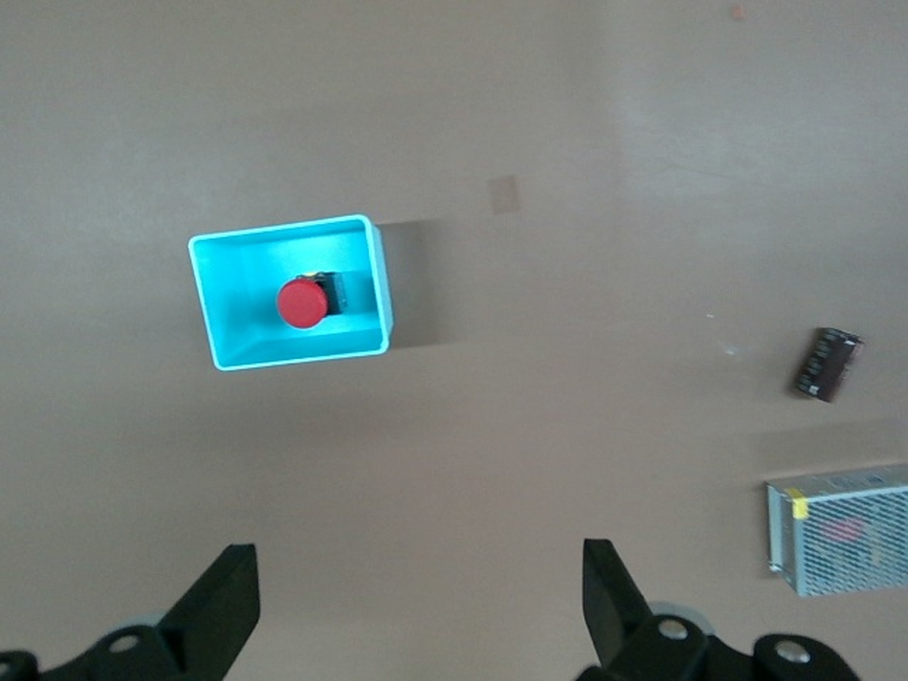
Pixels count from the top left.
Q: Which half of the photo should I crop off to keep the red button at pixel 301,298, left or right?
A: right
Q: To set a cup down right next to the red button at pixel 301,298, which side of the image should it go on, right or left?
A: left
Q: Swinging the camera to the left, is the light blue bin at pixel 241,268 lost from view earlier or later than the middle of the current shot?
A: later
